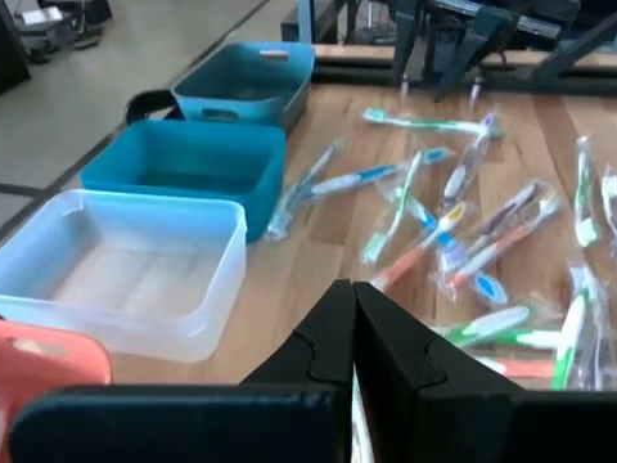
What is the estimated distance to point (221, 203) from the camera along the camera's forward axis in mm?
369

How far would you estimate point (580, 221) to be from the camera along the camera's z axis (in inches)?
16.29

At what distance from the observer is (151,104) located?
1.988 feet

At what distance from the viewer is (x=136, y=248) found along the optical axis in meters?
0.42

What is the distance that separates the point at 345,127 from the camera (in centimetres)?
59.7

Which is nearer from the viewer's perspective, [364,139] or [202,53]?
[364,139]

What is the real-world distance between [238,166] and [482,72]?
43.4 cm

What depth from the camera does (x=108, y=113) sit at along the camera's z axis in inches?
105.61

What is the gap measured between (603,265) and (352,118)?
0.37 m

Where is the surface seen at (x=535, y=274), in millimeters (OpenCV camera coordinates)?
(205, 39, 371)

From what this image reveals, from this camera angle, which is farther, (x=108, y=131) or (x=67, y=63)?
(x=67, y=63)

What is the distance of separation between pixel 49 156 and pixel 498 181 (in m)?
2.53

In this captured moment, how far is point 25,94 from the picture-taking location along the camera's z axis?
3.01 m

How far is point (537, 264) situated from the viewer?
38.0 centimetres

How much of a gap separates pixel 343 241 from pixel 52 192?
2.11 m

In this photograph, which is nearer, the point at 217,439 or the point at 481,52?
the point at 217,439

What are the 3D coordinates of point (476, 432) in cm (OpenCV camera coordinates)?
(1.7, 2.1, 4.2)
